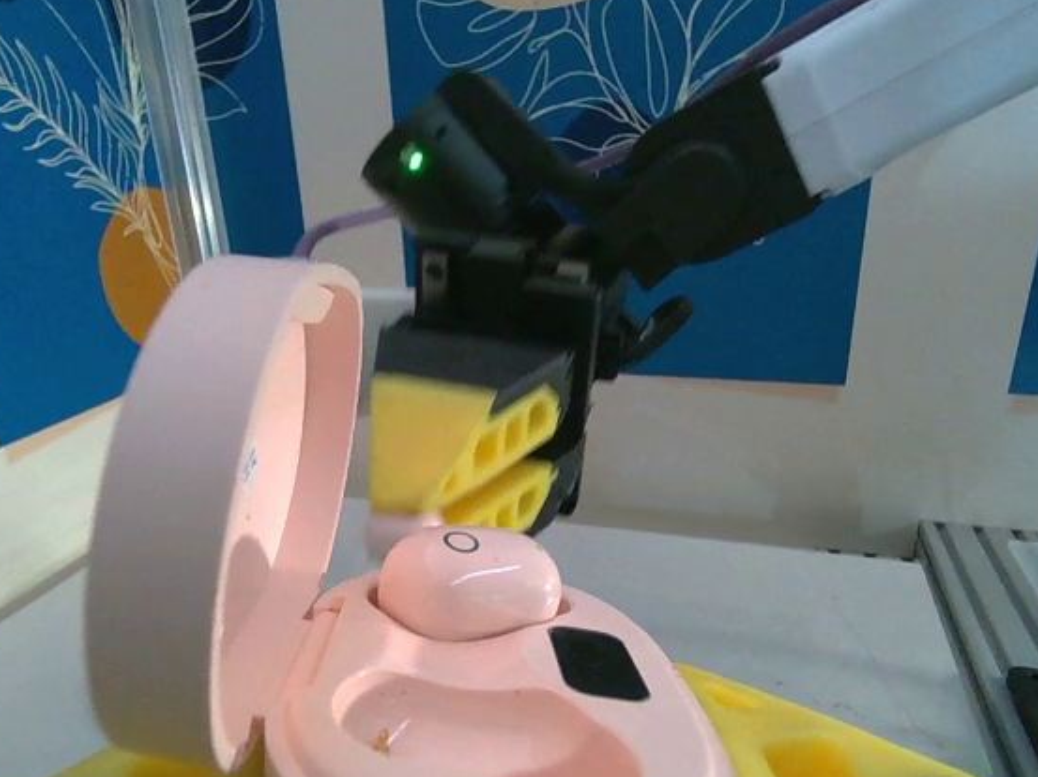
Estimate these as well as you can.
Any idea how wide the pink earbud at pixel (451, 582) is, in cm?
approx. 2 cm
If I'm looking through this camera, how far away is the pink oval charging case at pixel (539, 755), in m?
approx. 0.06 m
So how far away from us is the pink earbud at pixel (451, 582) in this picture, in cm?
approx. 8 cm
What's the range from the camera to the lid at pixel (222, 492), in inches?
approx. 2 in
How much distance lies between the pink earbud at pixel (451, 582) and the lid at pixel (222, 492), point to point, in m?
approx. 0.04 m
